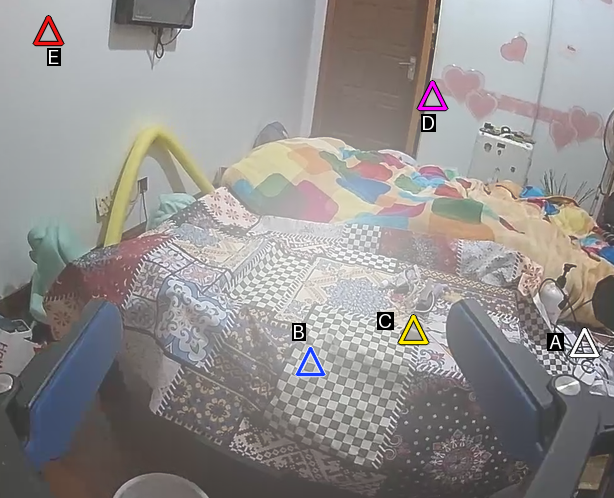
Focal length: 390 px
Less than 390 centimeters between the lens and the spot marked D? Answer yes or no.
yes
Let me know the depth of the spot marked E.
Its depth is about 86.4 centimeters.
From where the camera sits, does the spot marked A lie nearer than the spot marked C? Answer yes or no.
no
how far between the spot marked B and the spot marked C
~17.8 centimeters
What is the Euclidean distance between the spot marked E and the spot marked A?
approx 175.1 centimeters
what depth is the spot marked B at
Looks like 60.1 centimeters.
